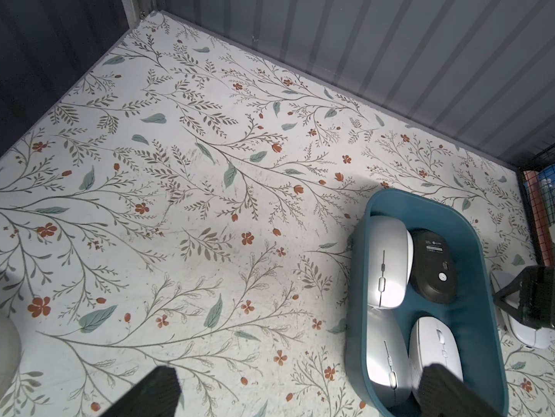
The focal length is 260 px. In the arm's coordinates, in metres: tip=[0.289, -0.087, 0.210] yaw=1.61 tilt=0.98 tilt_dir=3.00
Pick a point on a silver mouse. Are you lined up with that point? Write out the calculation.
Silver mouse: pixel (386, 355)
Going straight down, the gripper lands at: (245, 378)
Error right in the image ~ 0.149 m
Error up in the image ~ 0.020 m
Image right, in the arm's axes = (cos(yaw), sin(yaw)) = (cos(1.61), sin(1.61)) = (-0.039, 0.999)
Image up, in the arm's axes = (-sin(yaw), cos(yaw)) = (-0.999, -0.039)
Move = error right * image right + error up * image up = 0.149 * (-0.039, 0.999) + 0.020 * (-0.999, -0.039) = (-0.026, 0.148) m
Goal = tip + move = (0.289, -0.087) + (-0.026, 0.148) = (0.263, 0.061) m
Distance to move = sqrt((-0.026)**2 + 0.148**2) = 0.150 m
Lined up (within 0.02 m)? 0.150 >= 0.02, so no
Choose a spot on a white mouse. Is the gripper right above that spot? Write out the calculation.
White mouse: pixel (392, 244)
Going straight down, the gripper lands at: (245, 378)
Error right in the image ~ 0.156 m
Error up in the image ~ 0.131 m
Image right, in the arm's axes = (cos(yaw), sin(yaw)) = (cos(1.61), sin(1.61)) = (-0.039, 0.999)
Image up, in the arm's axes = (-sin(yaw), cos(yaw)) = (-0.999, -0.039)
Move = error right * image right + error up * image up = 0.156 * (-0.039, 0.999) + 0.131 * (-0.999, -0.039) = (-0.137, 0.151) m
Goal = tip + move = (0.289, -0.087) + (-0.137, 0.151) = (0.152, 0.064) m
Distance to move = sqrt((-0.137)**2 + 0.151**2) = 0.204 m
Lined up (within 0.02 m)? 0.204 >= 0.02, so no
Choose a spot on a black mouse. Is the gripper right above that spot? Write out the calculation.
Black mouse: pixel (432, 278)
Going straight down, the gripper lands at: (245, 378)
Error right in the image ~ 0.227 m
Error up in the image ~ 0.106 m
Image right, in the arm's axes = (cos(yaw), sin(yaw)) = (cos(1.61), sin(1.61)) = (-0.039, 0.999)
Image up, in the arm's axes = (-sin(yaw), cos(yaw)) = (-0.999, -0.039)
Move = error right * image right + error up * image up = 0.227 * (-0.039, 0.999) + 0.106 * (-0.999, -0.039) = (-0.115, 0.223) m
Goal = tip + move = (0.289, -0.087) + (-0.115, 0.223) = (0.174, 0.136) m
Distance to move = sqrt((-0.115)**2 + 0.223**2) = 0.251 m
Lined up (within 0.02 m)? 0.251 >= 0.02, so no
